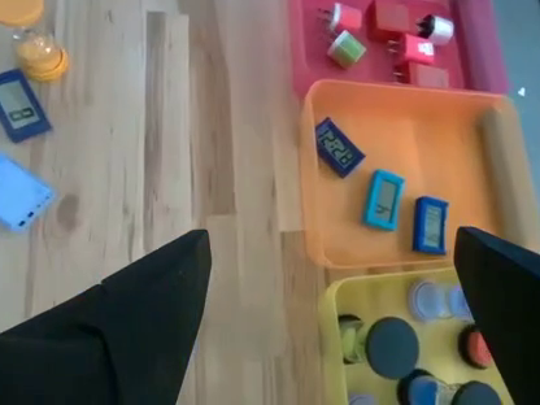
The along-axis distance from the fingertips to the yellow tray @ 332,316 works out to 202 millimetres.
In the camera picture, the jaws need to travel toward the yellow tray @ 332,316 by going down.
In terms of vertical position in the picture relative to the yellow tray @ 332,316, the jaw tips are further up.
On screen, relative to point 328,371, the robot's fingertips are higher.
